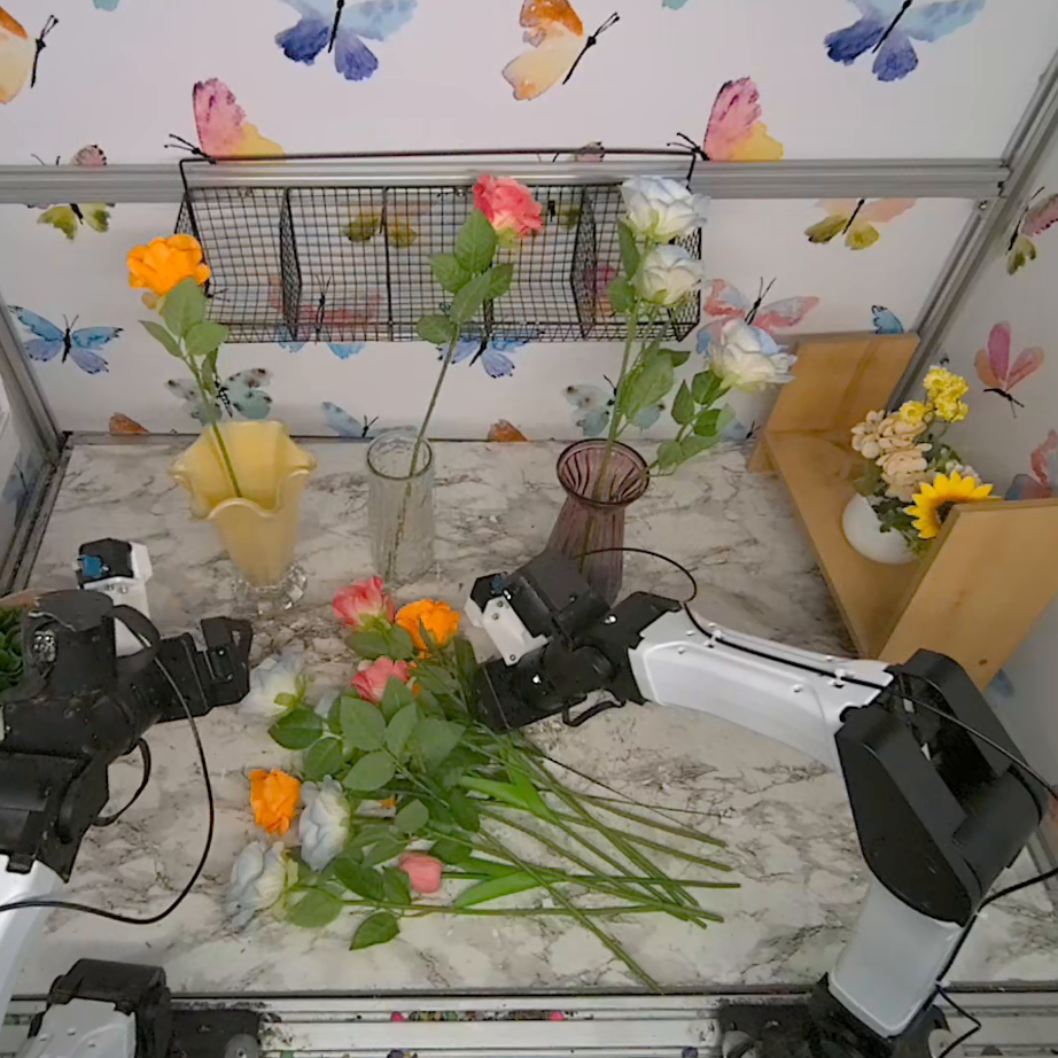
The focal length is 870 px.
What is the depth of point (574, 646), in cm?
69.9
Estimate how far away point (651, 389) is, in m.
0.888
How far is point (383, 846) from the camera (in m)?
0.843
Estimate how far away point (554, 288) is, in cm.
103.3
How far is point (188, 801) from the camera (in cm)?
90.7
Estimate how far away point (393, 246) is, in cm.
99.6
